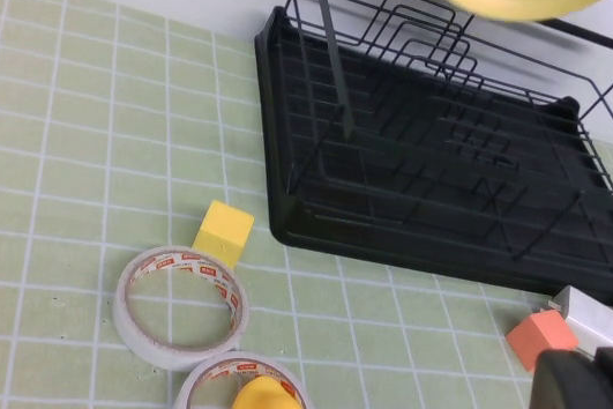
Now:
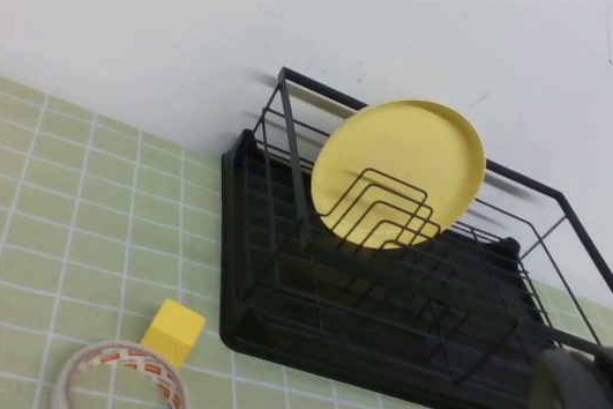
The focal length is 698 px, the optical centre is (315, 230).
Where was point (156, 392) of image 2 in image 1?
[213, 293]
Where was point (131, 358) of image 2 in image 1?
[185, 262]
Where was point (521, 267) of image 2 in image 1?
[581, 128]
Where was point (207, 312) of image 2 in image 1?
[255, 208]
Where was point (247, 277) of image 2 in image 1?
[293, 170]
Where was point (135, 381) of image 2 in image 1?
[192, 284]
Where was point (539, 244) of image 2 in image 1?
[600, 101]
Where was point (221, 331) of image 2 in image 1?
[271, 226]
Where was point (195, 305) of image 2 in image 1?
[243, 203]
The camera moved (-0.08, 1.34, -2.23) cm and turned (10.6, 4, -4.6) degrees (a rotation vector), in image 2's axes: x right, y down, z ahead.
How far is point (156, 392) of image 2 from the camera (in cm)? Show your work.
In image 1: (213, 293)
Lens distortion: small
Without the rotation = (213, 293) rotated by (-10.6, -4, 4.6) degrees = (148, 418)
Shift in y = 418 - 392 = 26 px
Pixels from centre = 418 - 230 = 188 px
Depth = (focal length * move down - pixels from centre * move ahead) / shift = (698 * 1.34 - 188 * (-2.23)) / 26 = (935.32 - (-419.24)) / 26 = 1354.56 / 26 = 52.1 cm
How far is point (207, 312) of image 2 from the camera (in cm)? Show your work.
In image 1: (255, 208)
Lens distortion: small
Without the rotation = (255, 208) rotated by (-10.6, -4, 4.6) degrees = (201, 331)
Shift in y = 331 - 312 = 19 px
Pixels from centre = 331 - 230 = 101 px
Depth = (focal length * move down - pixels from centre * move ahead) / shift = (698 * 1.34 - 101 * (-2.23)) / 19 = (935.32 - (-225.23)) / 19 = 1160.55 / 19 = 61.1 cm
